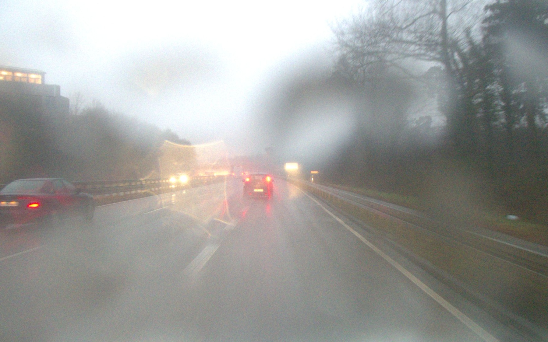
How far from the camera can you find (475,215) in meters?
18.1

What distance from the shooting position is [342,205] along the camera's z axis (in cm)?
2106

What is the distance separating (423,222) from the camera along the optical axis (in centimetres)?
1384

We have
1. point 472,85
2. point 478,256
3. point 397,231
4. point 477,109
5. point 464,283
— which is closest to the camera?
point 464,283

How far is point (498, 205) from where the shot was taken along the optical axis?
19622 mm

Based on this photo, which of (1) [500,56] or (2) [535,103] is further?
(2) [535,103]

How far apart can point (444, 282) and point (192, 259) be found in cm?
407

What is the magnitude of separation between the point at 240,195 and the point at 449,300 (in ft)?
67.1

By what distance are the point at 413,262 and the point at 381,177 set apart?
122 feet

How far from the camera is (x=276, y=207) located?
26138mm

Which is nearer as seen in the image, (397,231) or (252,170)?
(397,231)

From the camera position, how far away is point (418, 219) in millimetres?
14486

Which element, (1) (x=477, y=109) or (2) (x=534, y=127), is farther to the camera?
(2) (x=534, y=127)

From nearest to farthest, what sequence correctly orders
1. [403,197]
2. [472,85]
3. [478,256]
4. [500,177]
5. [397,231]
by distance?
1. [478,256]
2. [397,231]
3. [500,177]
4. [472,85]
5. [403,197]

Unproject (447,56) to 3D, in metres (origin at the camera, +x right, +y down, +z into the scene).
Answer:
(10.94, -6.93, 30.83)

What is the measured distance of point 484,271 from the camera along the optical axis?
23.6ft

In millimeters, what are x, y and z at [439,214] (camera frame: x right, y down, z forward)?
(6791, 1715, 20033)

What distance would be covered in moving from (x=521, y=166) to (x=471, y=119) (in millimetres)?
10306

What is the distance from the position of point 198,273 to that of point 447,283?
3.68 meters

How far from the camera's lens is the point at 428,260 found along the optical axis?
27.9 ft

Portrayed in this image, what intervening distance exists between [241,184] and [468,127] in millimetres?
14085

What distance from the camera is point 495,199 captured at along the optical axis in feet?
68.1

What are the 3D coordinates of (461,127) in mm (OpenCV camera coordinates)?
(11735, -2589, 30592)
